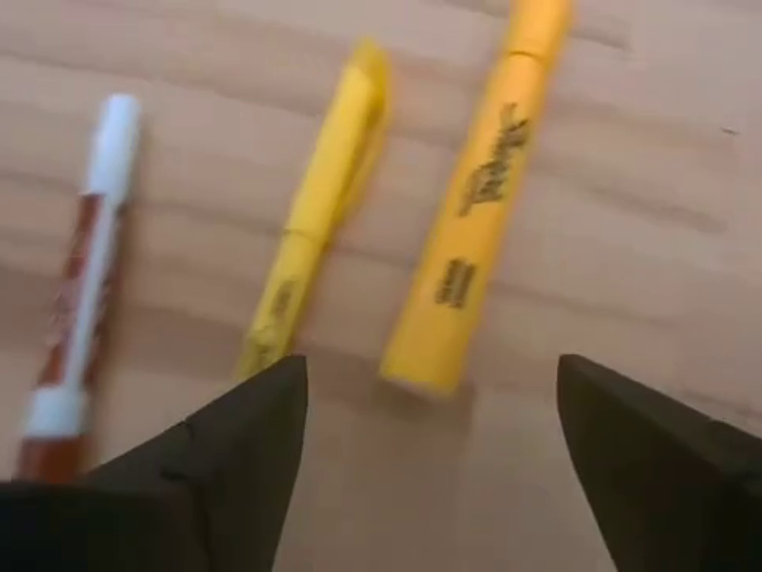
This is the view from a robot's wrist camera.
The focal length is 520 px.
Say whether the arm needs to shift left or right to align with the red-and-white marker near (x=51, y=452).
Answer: Going by the photo, left.
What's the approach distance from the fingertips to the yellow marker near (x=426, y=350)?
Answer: 1.3 centimetres in the pointing direction.
